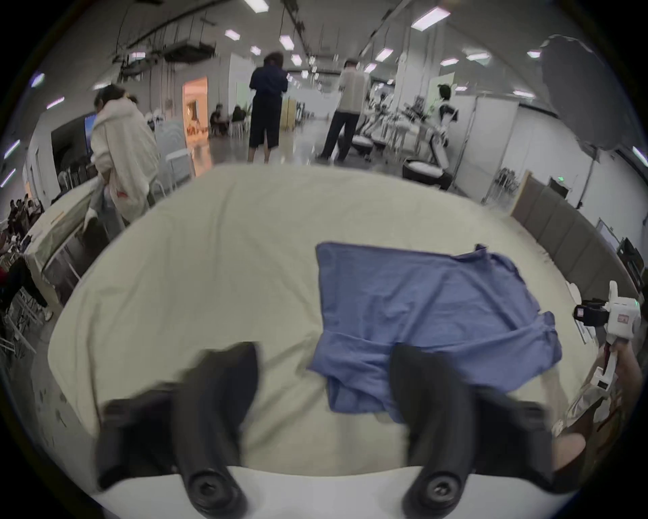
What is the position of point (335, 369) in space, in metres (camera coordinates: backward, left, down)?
(-0.219, -0.014, 0.139)

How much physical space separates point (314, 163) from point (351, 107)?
1.024 m

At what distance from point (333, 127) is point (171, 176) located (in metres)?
2.297

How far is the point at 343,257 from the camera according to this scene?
38.4cm

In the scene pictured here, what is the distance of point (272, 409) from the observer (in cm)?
17.7

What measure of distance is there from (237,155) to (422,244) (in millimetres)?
3683

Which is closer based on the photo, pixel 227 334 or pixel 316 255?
pixel 227 334

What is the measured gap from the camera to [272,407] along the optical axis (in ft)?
0.584

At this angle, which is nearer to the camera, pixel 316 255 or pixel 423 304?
pixel 423 304

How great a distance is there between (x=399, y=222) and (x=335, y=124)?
8.769 feet

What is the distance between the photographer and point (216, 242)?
15.21 inches

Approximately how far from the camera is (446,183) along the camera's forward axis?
217.6cm

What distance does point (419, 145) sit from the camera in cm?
412.0

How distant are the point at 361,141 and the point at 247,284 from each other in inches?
151.30

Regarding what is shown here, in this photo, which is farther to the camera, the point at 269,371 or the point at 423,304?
the point at 423,304

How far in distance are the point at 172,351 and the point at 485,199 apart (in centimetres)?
341.8

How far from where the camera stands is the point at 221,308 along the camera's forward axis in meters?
0.270

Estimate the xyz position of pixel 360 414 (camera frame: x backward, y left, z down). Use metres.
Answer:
(-0.179, -0.044, 0.185)

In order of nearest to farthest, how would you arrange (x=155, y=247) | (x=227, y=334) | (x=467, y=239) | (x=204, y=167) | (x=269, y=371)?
(x=269, y=371), (x=227, y=334), (x=155, y=247), (x=467, y=239), (x=204, y=167)

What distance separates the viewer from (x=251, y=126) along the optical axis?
6.167ft

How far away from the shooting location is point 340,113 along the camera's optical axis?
223.6cm

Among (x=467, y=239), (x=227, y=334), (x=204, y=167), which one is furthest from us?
(x=204, y=167)

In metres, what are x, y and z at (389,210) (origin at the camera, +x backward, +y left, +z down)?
(-0.589, -0.214, -0.162)
